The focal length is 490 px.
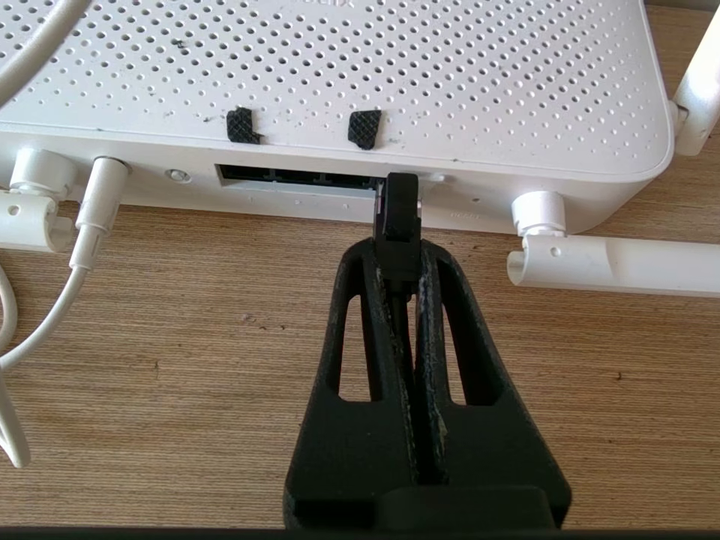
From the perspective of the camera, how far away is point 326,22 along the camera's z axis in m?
0.131

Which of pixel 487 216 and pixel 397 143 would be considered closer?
pixel 397 143

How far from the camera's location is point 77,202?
14.6 centimetres

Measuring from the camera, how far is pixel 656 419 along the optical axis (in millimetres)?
135

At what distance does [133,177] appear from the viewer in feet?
0.433

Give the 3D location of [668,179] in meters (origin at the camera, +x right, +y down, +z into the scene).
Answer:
(0.104, -0.030, 0.166)

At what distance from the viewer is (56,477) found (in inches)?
4.62

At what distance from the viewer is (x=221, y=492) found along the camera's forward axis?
0.119 m

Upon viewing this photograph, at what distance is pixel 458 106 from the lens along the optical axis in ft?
0.410

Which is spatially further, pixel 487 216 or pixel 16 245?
pixel 487 216

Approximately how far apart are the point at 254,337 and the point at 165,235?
0.042 m

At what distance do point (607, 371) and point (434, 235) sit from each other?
6.3 cm

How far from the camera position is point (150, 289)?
13.7 cm

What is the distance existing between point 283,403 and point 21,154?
9.1 centimetres

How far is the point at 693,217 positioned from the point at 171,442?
0.172m

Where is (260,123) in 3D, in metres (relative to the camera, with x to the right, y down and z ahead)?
(-0.024, -0.036, 0.119)

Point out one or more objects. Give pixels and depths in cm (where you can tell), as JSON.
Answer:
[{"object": "thick black ethernet cable", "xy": [397, 217]}, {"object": "flat white perforated plastic router", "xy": [278, 76], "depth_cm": 12.4}]
